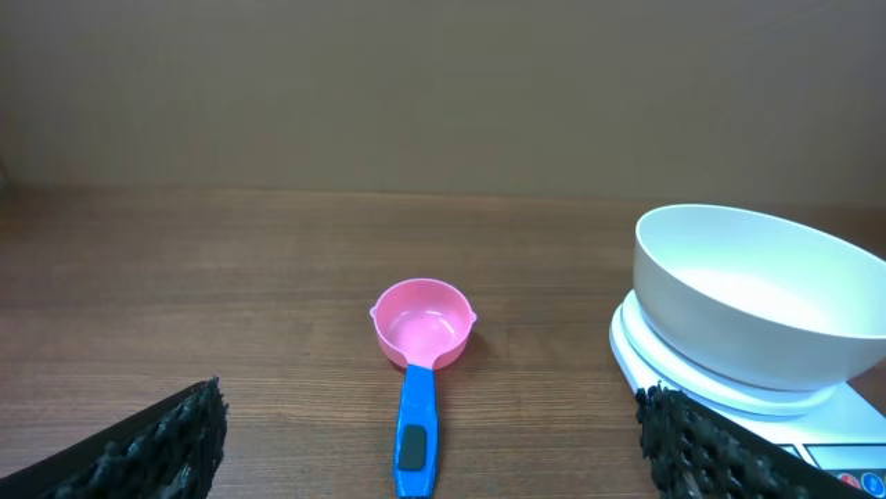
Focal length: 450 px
Sliding a ruler held flat across the picture from its top edge downward, which of the pink scoop located at column 422, row 313 or the blue handle located at column 417, row 420 does the ruler reach first?
the pink scoop
If a banner gradually covered the image from the bottom up, which of the pink scoop located at column 422, row 313 or the blue handle located at column 417, row 420 would be hidden first?
the blue handle
